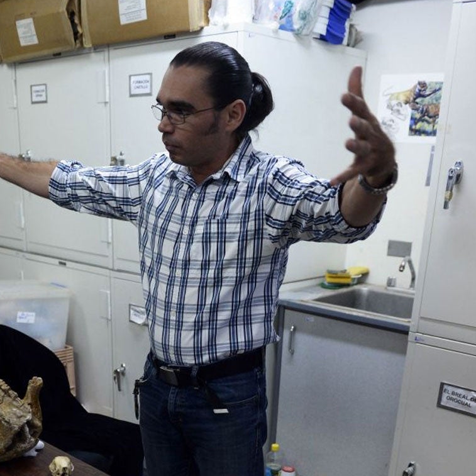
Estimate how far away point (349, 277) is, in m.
2.379
